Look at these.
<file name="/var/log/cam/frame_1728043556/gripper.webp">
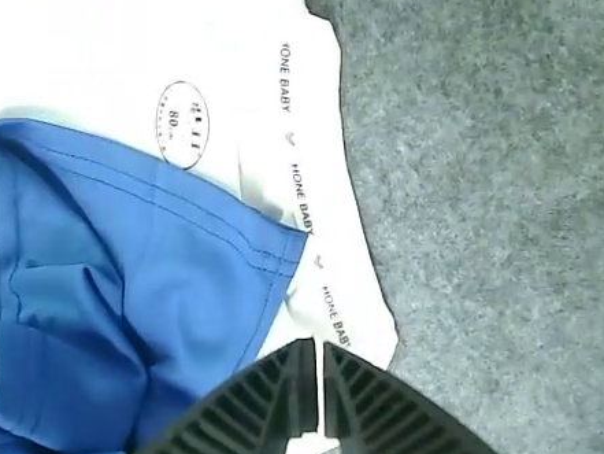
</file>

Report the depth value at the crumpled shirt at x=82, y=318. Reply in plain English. 24.8 cm.
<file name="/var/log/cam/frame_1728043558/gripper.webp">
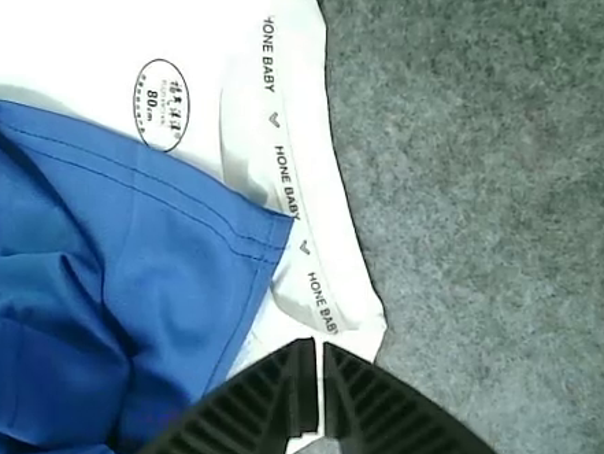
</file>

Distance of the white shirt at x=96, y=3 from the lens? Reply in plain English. It's 22.8 cm away.
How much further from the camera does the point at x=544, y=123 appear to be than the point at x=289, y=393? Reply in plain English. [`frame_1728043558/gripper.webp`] Something like 9.7 cm.
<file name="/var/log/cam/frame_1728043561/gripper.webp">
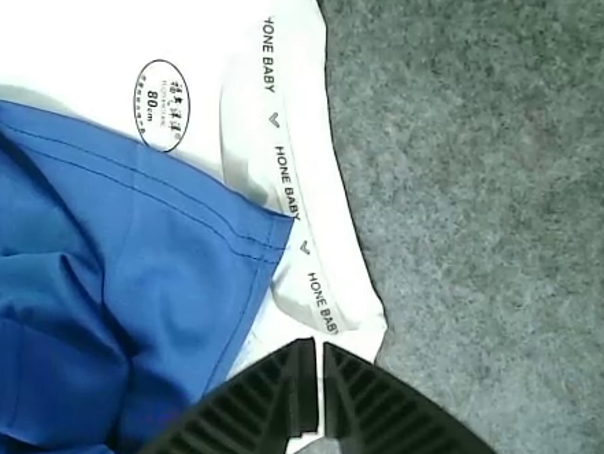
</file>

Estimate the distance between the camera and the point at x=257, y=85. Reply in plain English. 22.6 cm or so.
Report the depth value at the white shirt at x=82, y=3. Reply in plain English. Close to 22.9 cm.
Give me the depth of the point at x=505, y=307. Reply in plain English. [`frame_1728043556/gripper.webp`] 23.5 cm.
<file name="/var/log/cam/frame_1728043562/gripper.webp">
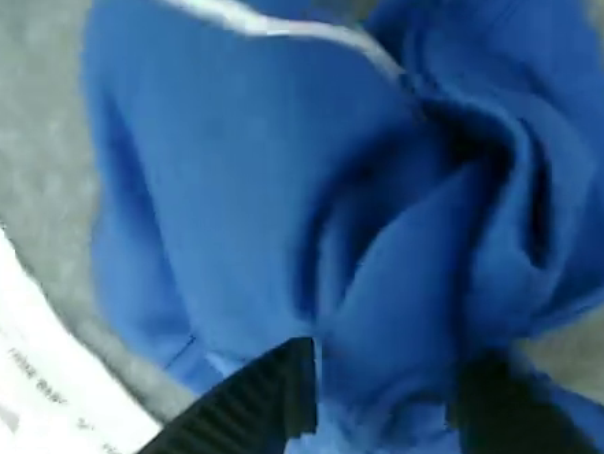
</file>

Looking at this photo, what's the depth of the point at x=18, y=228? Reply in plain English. Close to 22.5 cm.
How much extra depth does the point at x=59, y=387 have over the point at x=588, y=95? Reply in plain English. By about 4.7 cm.
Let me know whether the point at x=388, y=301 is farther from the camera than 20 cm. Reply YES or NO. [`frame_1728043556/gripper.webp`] YES
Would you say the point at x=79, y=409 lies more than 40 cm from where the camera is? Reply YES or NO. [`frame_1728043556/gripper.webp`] NO
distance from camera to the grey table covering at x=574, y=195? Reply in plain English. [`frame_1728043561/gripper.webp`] About 21.9 cm from the camera.
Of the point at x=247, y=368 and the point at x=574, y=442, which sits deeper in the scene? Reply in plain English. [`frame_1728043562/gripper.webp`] The more distant is the point at x=247, y=368.
